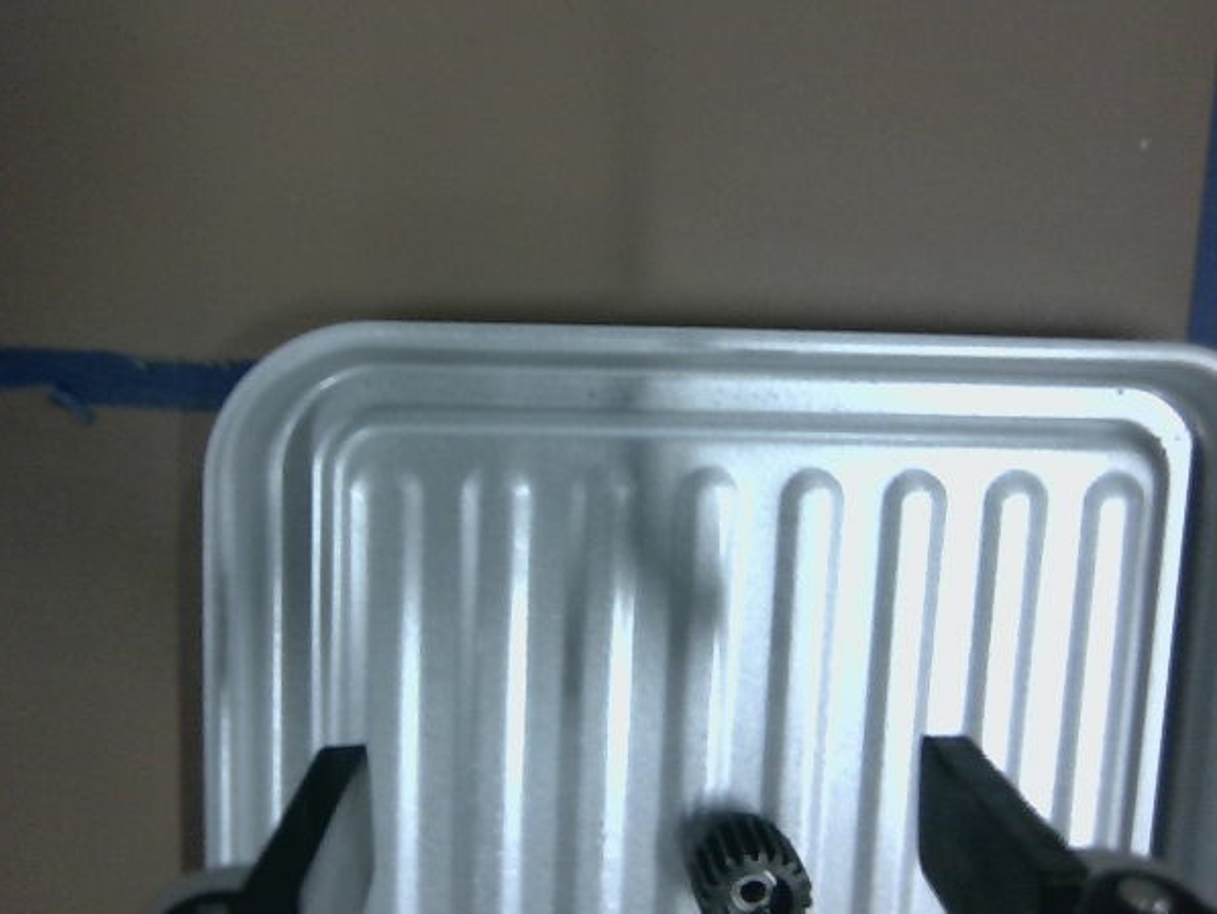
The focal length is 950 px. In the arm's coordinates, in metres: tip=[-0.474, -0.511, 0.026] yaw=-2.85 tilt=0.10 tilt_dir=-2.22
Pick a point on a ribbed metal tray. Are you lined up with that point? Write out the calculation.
Ribbed metal tray: pixel (612, 582)
Going straight down, the gripper lands at: (618, 712)
Error right in the image ~ -0.001 m
Error up in the image ~ 0.025 m
Image right, in the arm's axes = (cos(yaw), sin(yaw)) = (cos(-2.85), sin(-2.85)) = (-0.958, -0.287)
Image up, in the arm's axes = (-sin(yaw), cos(yaw)) = (0.287, -0.958)
Move = error right * image right + error up * image up = -0.001 * (-0.958, -0.287) + 0.025 * (0.287, -0.958) = (0.008, -0.024) m
Goal = tip + move = (-0.474, -0.511) + (0.008, -0.024) = (-0.466, -0.535) m
Distance to move = sqrt(0.008**2 + (-0.024)**2) = 0.025 m
Lined up (within 0.02 m)? 0.025 >= 0.02, so no
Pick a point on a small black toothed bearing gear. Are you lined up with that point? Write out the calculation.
Small black toothed bearing gear: pixel (743, 864)
Going straight down, the gripper lands at: (618, 712)
Error right in the image ~ 0.022 m
Error up in the image ~ -0.027 m
Image right, in the arm's axes = (cos(yaw), sin(yaw)) = (cos(-2.85), sin(-2.85)) = (-0.958, -0.287)
Image up, in the arm's axes = (-sin(yaw), cos(yaw)) = (0.287, -0.958)
Move = error right * image right + error up * image up = 0.022 * (-0.958, -0.287) + (-0.027) * (0.287, -0.958) = (-0.029, 0.020) m
Goal = tip + move = (-0.474, -0.511) + (-0.029, 0.020) = (-0.503, -0.491) m
Distance to move = sqrt((-0.029)**2 + 0.020**2) = 0.035 m
Lined up (within 0.02 m)? 0.035 >= 0.02, so no
